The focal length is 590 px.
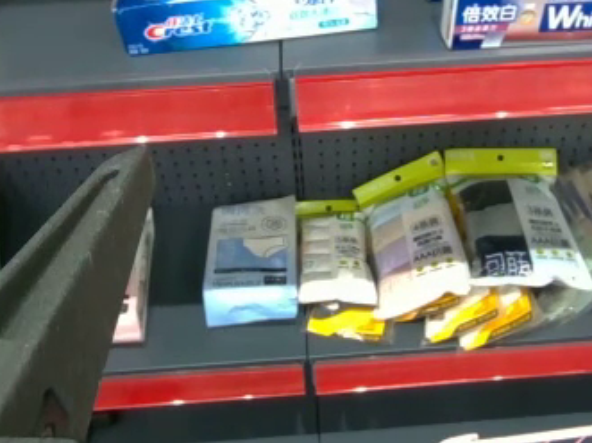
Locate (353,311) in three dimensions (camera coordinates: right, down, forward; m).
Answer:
(0.075, 0.115, 0.768)

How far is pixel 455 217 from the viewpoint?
0.81 metres

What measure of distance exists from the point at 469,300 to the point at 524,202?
158 mm

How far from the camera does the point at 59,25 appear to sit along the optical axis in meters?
0.50

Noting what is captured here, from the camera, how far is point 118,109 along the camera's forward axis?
16.89 inches

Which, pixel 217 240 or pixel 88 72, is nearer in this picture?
pixel 88 72

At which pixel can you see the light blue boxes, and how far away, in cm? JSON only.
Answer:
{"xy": [245, 13], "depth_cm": 44.1}

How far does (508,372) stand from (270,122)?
0.50 meters

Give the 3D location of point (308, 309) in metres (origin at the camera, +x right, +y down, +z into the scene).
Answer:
(0.018, 0.115, 0.788)

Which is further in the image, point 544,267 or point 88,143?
point 544,267

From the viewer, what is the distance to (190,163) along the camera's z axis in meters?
0.87

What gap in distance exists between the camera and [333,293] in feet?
2.49

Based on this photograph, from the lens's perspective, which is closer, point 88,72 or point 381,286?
point 88,72

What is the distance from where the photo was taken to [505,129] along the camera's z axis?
0.84 metres

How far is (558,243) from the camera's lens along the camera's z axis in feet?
2.38

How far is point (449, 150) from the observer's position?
818 millimetres

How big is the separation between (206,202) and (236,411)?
40.8 cm

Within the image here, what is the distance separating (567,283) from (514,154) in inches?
8.57
